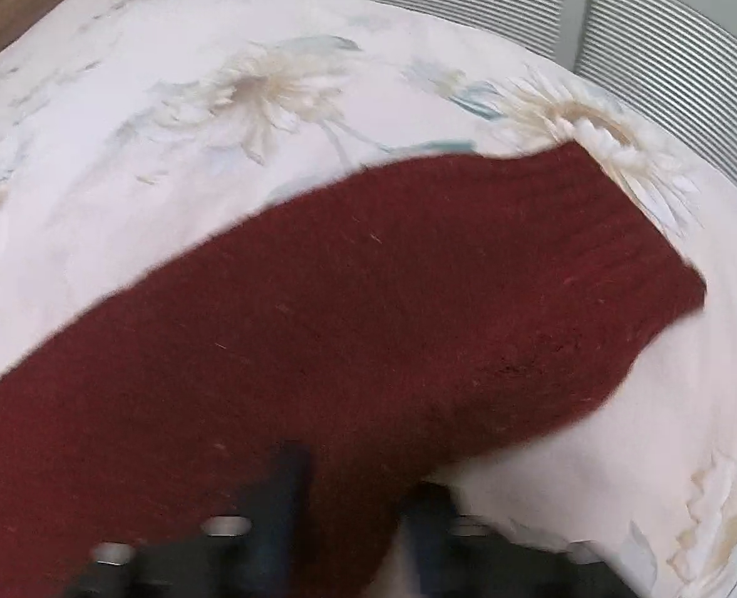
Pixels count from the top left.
lens-to-sleeve near column 423, row 274 distance: 135 millimeters.
the floral cover near column 109, row 130 distance to camera: 237 millimeters.
depth reading for the point at column 95, row 353: 128 millimeters.
straight-line distance the point at column 435, row 578 to the sleeve near column 423, row 274: 97 millimeters.
depth reading for the point at column 96, row 299: 157 millimeters.
the point at column 449, row 191 depth (from camera): 153 millimeters.
shallower of the point at column 435, row 578 and the point at column 145, row 390: The point at column 435, row 578.
